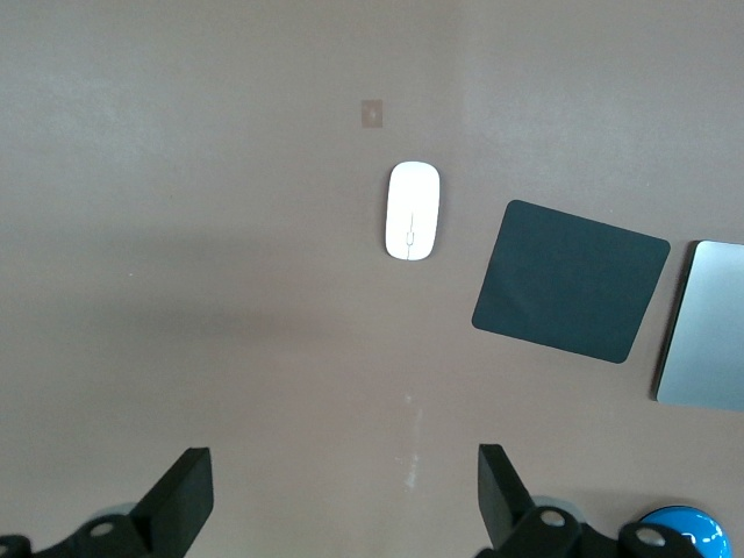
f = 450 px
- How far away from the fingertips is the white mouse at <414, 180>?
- 395 millimeters.
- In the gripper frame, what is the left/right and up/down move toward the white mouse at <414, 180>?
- Right 54 millimeters / up 148 millimeters.
